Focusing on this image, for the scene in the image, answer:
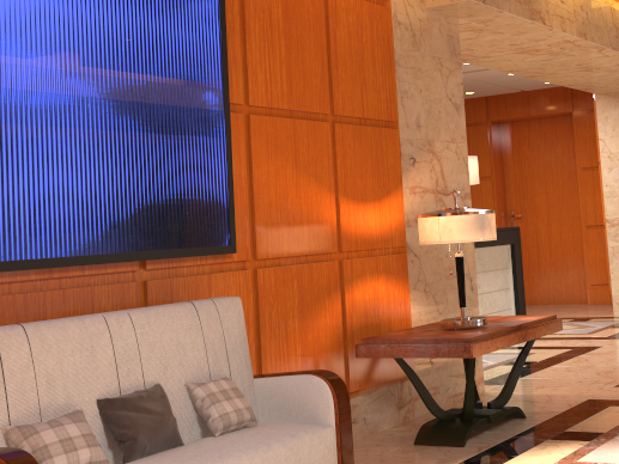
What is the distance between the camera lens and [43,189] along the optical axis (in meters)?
4.36

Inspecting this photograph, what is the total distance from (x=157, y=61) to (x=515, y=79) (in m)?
8.45

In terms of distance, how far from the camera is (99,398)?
421 cm

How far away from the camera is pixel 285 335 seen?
18.8 ft

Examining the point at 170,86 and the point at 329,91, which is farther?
the point at 329,91

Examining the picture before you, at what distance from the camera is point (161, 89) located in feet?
16.2

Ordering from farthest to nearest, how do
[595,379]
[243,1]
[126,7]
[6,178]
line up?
[595,379]
[243,1]
[126,7]
[6,178]

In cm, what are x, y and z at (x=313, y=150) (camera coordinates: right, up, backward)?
(2, 46, -601)

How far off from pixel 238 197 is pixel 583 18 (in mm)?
4773

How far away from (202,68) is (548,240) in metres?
10.7

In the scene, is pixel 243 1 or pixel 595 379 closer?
pixel 243 1

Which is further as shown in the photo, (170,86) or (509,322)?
(509,322)

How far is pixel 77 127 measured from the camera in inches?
178

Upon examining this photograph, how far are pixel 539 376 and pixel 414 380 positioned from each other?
2.47m

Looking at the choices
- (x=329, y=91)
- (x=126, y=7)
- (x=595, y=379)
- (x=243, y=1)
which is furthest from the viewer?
(x=595, y=379)

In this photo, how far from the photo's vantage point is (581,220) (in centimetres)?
1446

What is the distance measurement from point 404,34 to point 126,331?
343 centimetres

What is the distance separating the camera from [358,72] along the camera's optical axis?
6.45m

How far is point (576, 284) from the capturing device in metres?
14.9

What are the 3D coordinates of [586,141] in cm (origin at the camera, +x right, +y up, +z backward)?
(381, 123, -1433)

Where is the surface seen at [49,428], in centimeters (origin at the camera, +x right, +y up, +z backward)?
(-89, -67, -388)

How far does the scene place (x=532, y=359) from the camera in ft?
30.5

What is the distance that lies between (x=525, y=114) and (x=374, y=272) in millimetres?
8974
